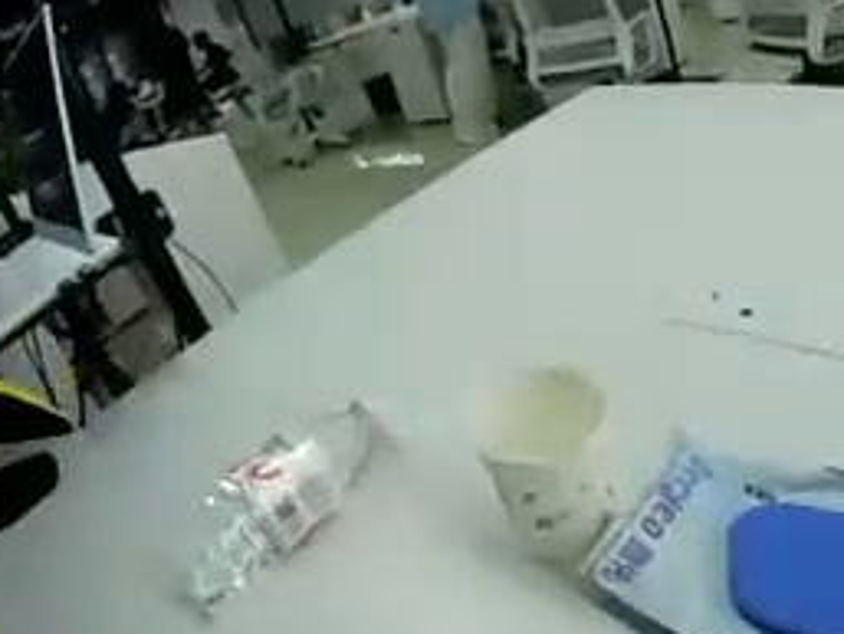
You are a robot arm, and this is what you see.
Can the hand, opened 65mm, get around the small white cup?
Answer: Yep.
how long the small white cup is? A rough figure will do.
Answer: Approx. 95mm.
If I'm looking through this camera, how far away is the bottle? A rough figure will do.
Answer: Approx. 388mm.
how far away is the bottle at (280, 494) from the small white cup at (543, 422)
A rough figure will do.
Answer: Approx. 155mm.
